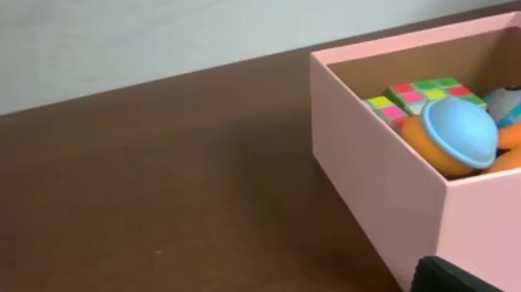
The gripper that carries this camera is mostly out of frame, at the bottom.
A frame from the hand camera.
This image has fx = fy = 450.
How much more must the gripper move forward for its fingers to be level with the colourful puzzle cube @ (411,95) (inches)?
Close to 11.0 inches.
How much reach is still needed along the approach axis to get level with the blue ball @ (518,103) (inches)?
9.5 inches ahead.
What's the lateral misalignment of the blue ball @ (518,103) relative to the jaws (inches)?
Probably 9.5 inches to the right.
How far do I shift left or right to line up with the colourful puzzle cube @ (411,95) (inches)?
6.9 inches to the right.
